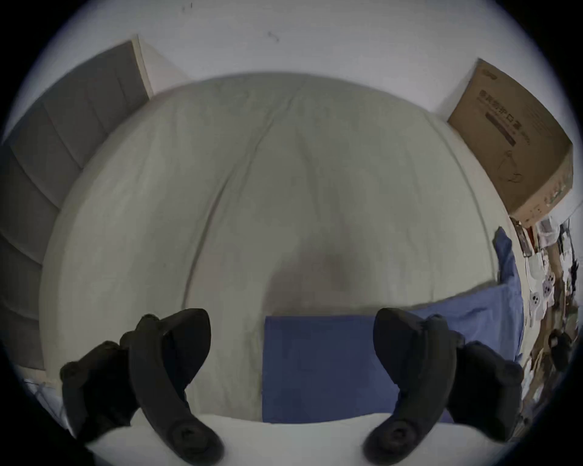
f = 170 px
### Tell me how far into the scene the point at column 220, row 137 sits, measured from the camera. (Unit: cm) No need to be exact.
25

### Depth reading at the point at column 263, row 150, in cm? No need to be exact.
23

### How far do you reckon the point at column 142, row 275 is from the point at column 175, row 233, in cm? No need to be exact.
6

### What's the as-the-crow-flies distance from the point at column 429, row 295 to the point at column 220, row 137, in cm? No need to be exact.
38

